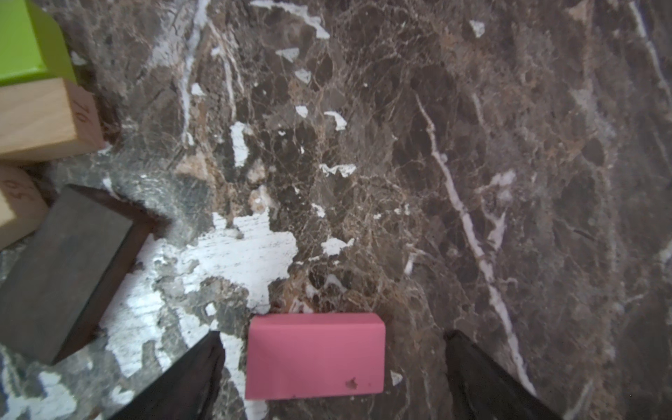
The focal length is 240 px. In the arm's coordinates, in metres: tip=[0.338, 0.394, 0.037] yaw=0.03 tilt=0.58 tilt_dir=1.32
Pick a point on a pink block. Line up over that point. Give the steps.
Pink block: at (313, 355)
Spot straight below the gripper: (331, 336)
Gap right in the picture ≈ -0.007 m
Gap up in the picture ≈ -0.007 m
Picture right, in the arm's axes = (cos(yaw), sin(yaw)) = (cos(0.03), sin(0.03)) = (1.000, 0.030)
Picture up, in the arm's axes = (-sin(yaw), cos(yaw)) = (-0.030, 1.000)
Move = gap right × picture right + gap up × picture up = -0.007 × (1.000, 0.030) + (-0.007) × (-0.030, 1.000) = (-0.007, -0.007) m
Goal = tip + move = (0.338, 0.394) + (-0.007, -0.007) = (0.331, 0.387) m
Length of the move = √((-0.007)² + (-0.007)²) = 0.010 m
Lined up already (within 0.02 m)? 0.010 < 0.02, so yes
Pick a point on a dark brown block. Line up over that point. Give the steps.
Dark brown block: at (71, 268)
Spot straight below the gripper: (331, 336)
Gap right in the picture ≈ -0.103 m
Gap up in the picture ≈ 0.028 m
Picture right, in the arm's axes = (cos(yaw), sin(yaw)) = (cos(0.03), sin(0.03)) = (1.000, 0.030)
Picture up, in the arm's axes = (-sin(yaw), cos(yaw)) = (-0.030, 1.000)
Move = gap right × picture right + gap up × picture up = -0.103 × (1.000, 0.030) + 0.028 × (-0.030, 1.000) = (-0.104, 0.025) m
Goal = tip + move = (0.338, 0.394) + (-0.104, 0.025) = (0.234, 0.419) m
Length of the move = √((-0.104)² + 0.025²) = 0.107 m
Lined up already (within 0.02 m)? 0.107 ≥ 0.02, so no
